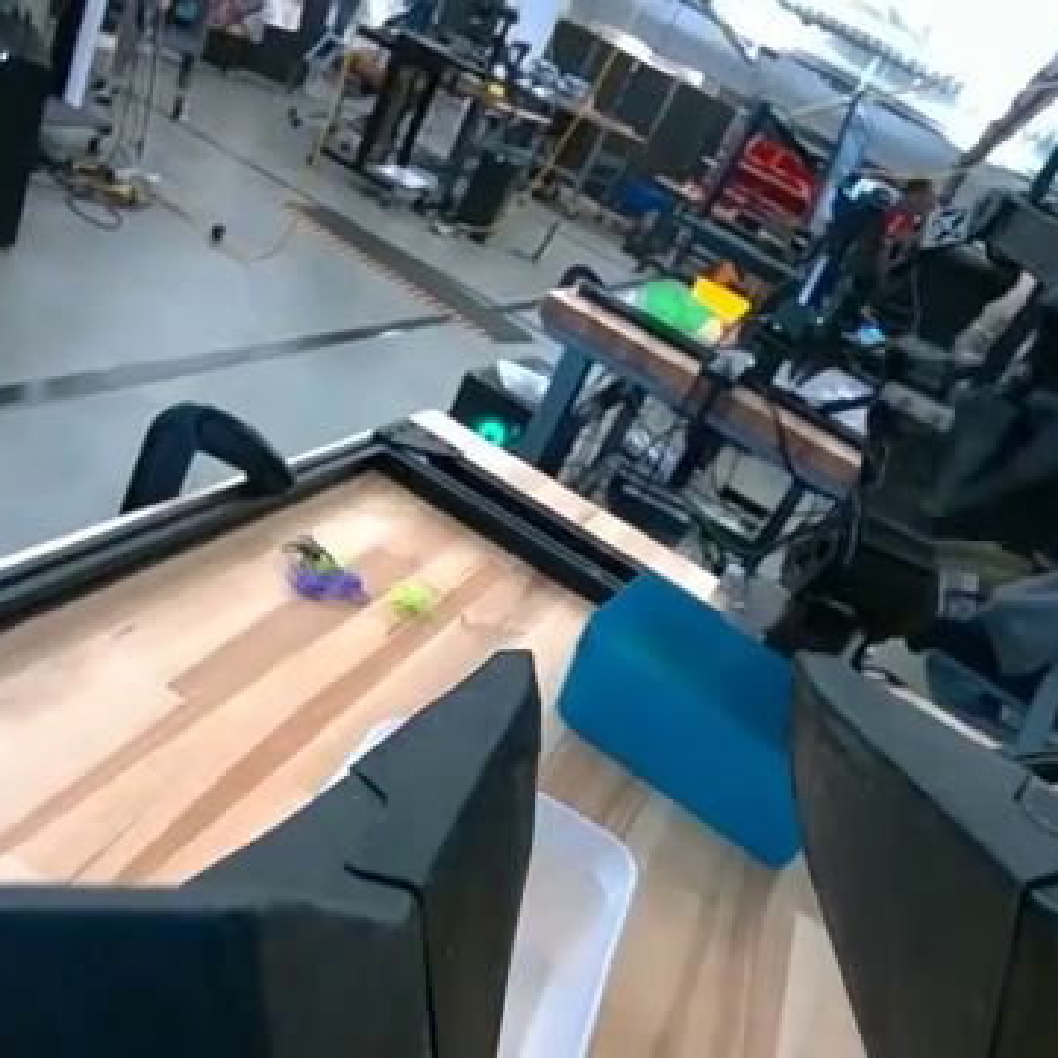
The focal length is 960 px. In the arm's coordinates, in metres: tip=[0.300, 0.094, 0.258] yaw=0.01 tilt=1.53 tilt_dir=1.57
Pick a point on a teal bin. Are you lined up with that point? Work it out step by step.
Teal bin: pixel (674, 695)
Spot straight below the gripper: below the picture
Offset right in the picture ≈ 0.132 m
Offset up in the picture ≈ 0.379 m
Picture right, in the arm's axes = (cos(yaw), sin(yaw)) = (cos(0.01), sin(0.01)) = (1.000, 0.010)
Picture up, in the arm's axes = (-sin(yaw), cos(yaw)) = (-0.010, 1.000)
Move = offset right × picture right + offset up × picture up = 0.132 × (1.000, 0.010) + 0.379 × (-0.010, 1.000) = (0.128, 0.380) m
Target = tip + move = (0.300, 0.094) + (0.128, 0.380) = (0.428, 0.474) m
Distance to move = √(0.128² + 0.380²) = 0.401 m
Lined up (within 0.02 m)? 0.401 ≥ 0.02, so no
